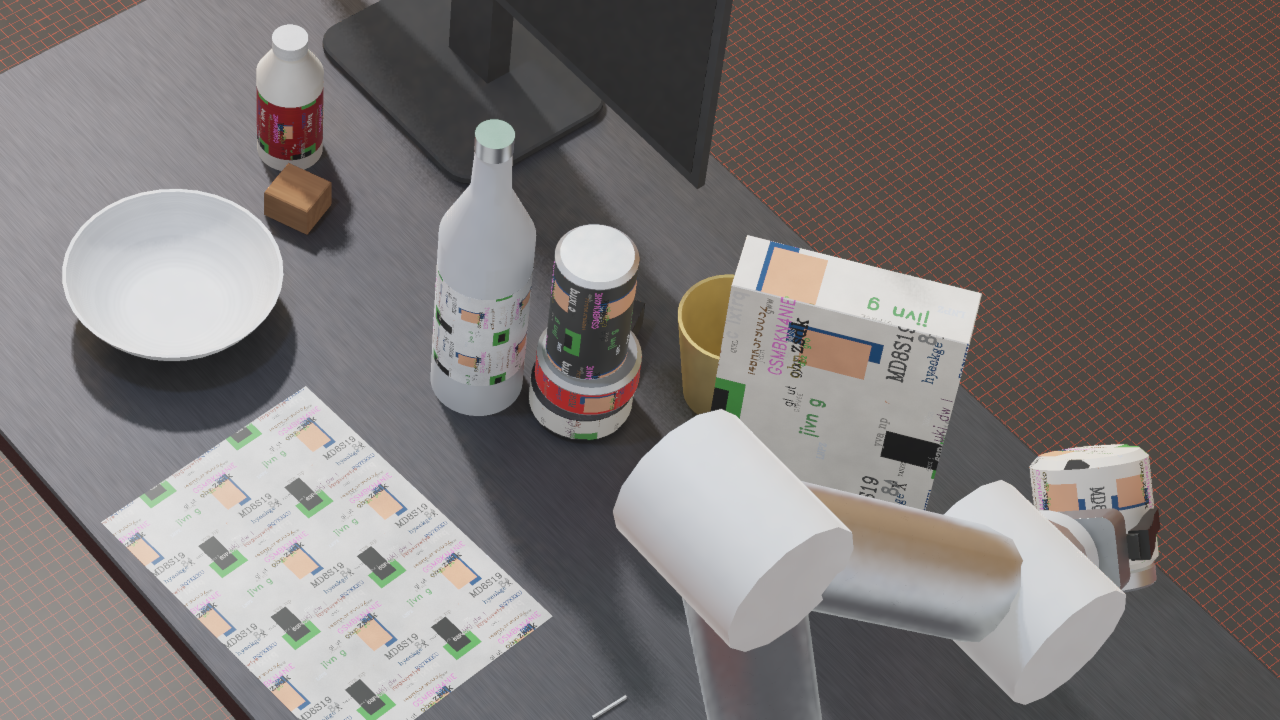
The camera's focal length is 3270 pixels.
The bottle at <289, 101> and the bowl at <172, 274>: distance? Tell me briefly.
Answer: approx 0.18 m
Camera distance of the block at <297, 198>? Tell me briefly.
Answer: The block at <297, 198> sits about 2.76 m away.
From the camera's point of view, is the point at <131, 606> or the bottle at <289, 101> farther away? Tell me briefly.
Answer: The point at <131, 606>, by depth.
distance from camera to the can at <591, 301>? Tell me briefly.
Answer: The camera is 2.53 m from the can at <591, 301>.
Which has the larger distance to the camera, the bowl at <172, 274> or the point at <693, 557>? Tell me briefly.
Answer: The bowl at <172, 274>.
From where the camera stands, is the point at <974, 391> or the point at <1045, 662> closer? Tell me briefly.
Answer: Pretty sure it's the point at <1045, 662>.
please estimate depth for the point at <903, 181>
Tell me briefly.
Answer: Roughly 3.76 m from the viewpoint.
